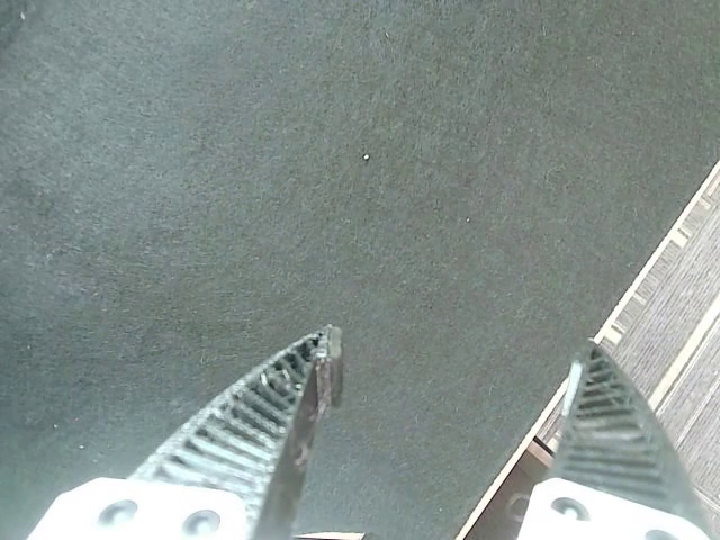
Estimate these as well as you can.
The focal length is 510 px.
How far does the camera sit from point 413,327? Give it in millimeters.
Looks like 238 millimeters.
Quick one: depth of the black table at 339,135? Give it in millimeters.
Looks like 235 millimeters.
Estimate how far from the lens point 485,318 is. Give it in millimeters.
Close to 242 millimeters.
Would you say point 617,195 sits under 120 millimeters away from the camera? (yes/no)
no
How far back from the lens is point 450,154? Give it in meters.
Depth: 0.241 meters.
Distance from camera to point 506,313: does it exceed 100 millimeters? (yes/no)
yes
